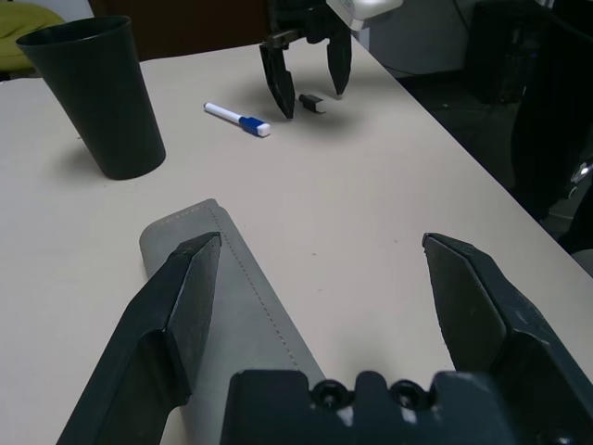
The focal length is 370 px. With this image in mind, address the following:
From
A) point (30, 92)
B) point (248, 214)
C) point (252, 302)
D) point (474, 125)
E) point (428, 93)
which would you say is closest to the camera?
point (252, 302)

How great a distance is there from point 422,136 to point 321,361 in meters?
0.229

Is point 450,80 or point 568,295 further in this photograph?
point 450,80

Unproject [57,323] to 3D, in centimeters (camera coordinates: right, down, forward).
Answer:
(-13.9, 6.1, 20.8)

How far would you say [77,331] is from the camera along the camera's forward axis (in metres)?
0.202

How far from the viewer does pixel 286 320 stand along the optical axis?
0.171m

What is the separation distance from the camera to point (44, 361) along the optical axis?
190 millimetres

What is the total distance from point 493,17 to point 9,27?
2500mm

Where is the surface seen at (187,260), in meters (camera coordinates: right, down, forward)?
(-0.029, 0.011, 0.097)

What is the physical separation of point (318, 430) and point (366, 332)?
5.34 inches

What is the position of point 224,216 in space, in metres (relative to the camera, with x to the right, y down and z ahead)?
(-0.045, -0.002, 0.227)

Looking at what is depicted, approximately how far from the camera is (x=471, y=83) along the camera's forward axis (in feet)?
8.338

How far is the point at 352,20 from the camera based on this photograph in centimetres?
26.3

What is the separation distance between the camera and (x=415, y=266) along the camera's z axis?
0.695 feet

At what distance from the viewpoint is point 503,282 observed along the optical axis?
0.286 feet

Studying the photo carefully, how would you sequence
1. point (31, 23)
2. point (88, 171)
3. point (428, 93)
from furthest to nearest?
point (428, 93)
point (31, 23)
point (88, 171)

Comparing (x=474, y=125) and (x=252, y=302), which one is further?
(x=474, y=125)

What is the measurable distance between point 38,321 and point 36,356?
0.026m

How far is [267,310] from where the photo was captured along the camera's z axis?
0.173 metres

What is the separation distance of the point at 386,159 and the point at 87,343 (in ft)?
0.807

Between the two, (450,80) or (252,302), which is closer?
(252,302)

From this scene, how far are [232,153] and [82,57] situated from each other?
0.135 m

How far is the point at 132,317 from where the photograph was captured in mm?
79
